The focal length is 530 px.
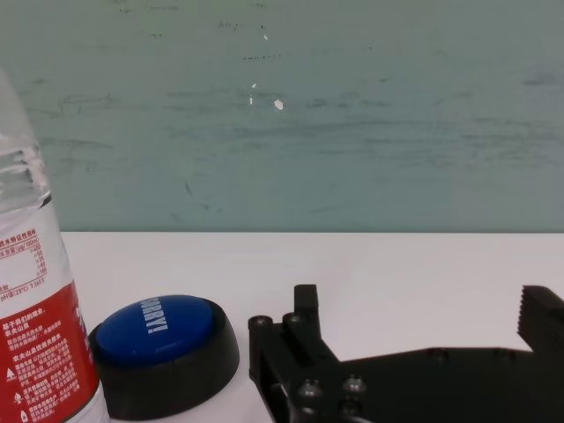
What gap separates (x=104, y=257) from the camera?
508 millimetres

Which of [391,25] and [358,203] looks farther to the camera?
[358,203]

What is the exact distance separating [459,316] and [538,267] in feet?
0.322

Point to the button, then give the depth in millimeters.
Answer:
(163, 338), 281 millimeters

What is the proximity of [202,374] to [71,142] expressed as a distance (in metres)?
0.365

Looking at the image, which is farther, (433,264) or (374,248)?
(374,248)

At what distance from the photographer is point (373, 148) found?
0.474 meters

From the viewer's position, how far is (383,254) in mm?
449

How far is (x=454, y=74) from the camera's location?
43.6 cm

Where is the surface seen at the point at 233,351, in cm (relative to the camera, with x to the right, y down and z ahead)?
(-3.3, 7.7, 31.0)

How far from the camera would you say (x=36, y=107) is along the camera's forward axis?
1.816 feet

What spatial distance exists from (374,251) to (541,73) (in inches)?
7.52

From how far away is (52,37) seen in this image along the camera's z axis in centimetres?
52.1

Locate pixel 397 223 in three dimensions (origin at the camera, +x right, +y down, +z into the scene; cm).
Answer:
(9.9, 0.4, 49.3)

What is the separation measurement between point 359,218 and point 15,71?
0.378 metres

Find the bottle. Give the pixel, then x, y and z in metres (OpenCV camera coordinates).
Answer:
(35, 335), at (-0.099, 0.045, 0.210)

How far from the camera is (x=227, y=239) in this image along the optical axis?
20.53 inches

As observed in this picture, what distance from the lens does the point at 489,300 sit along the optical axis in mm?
361

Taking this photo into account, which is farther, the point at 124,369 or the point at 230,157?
the point at 230,157
